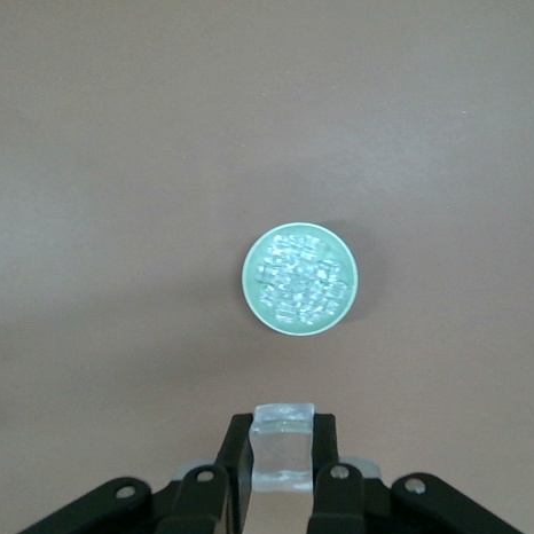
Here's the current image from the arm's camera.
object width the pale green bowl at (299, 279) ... 13.9 cm
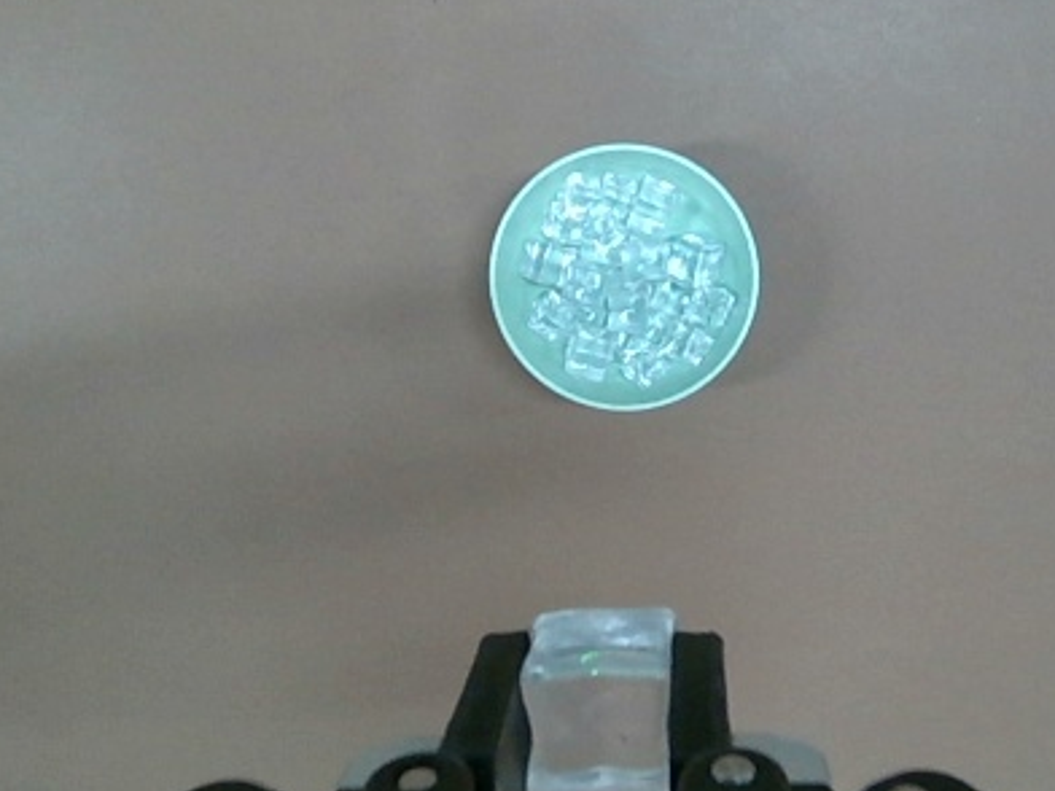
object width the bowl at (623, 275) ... 13.8 cm
